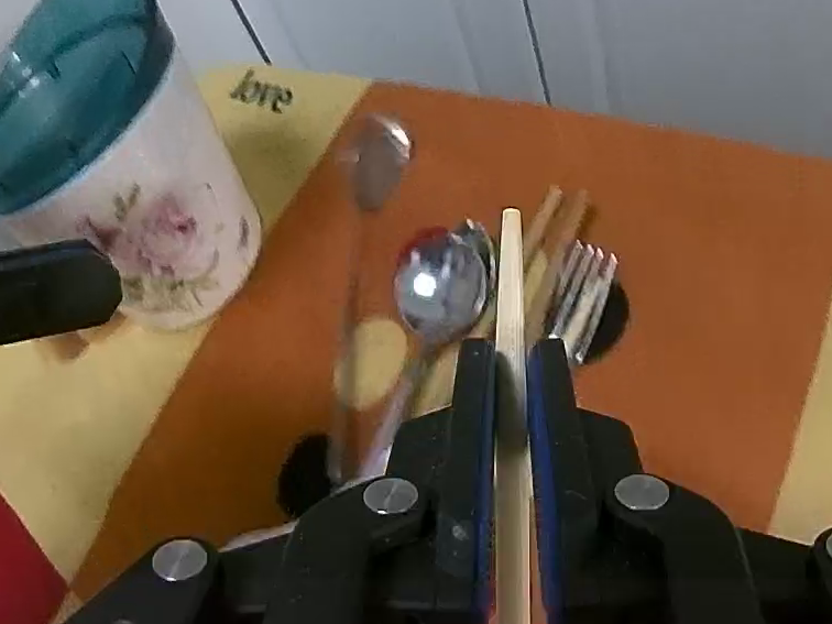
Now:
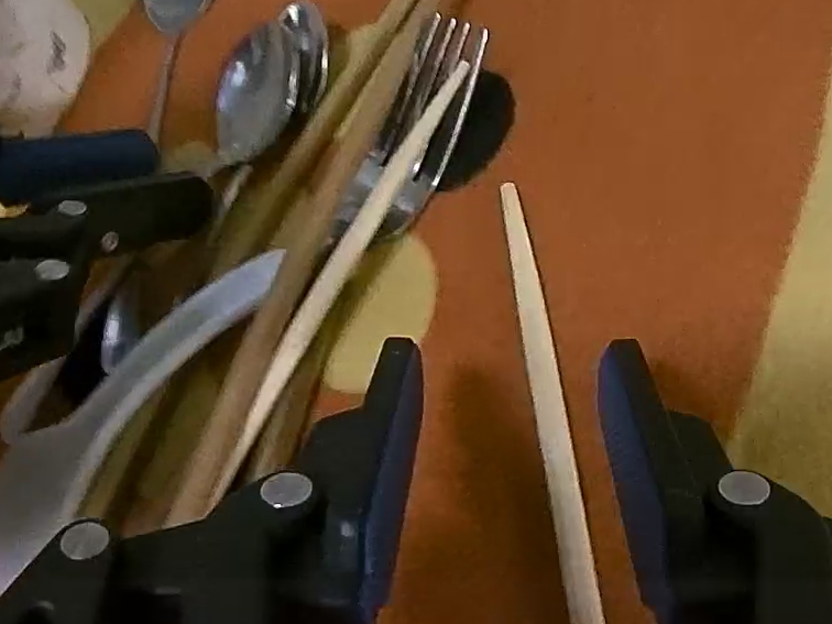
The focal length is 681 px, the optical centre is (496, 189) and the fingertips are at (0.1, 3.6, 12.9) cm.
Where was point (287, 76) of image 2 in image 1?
[476, 282]
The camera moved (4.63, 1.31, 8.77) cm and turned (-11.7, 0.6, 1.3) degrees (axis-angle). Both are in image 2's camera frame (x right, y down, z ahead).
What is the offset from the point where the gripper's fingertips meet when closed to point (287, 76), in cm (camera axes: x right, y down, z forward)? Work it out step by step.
Match in image 1: (476, 282)
Lens distortion: small
Without the rotation = (476, 282) rotated by (11.7, -0.6, -1.3) degrees = (470, 143)
Shift in x = 470 − 287 = 183 px
Pixels from centre = 470 − 496 = -26 px
Depth = (focal length × move right − pixels from centre × move ahead) ÷ shift = (681 × 4.63 − (-26) × 8.77) ÷ 183 = (3153.03 − (-228.02)) ÷ 183 = 3381.05 ÷ 183 = 18.5 cm
Right of the camera ≈ -5.9 cm
Down from the camera ≈ -3.2 cm
Offset = (right, down, depth) − fingertips = (-5.9, -3.2, 18.5) − (0.1, 3.6, 12.9) = (-6.0, -6.8, 5.6) cm
Would closing now pinch that exact spot? no
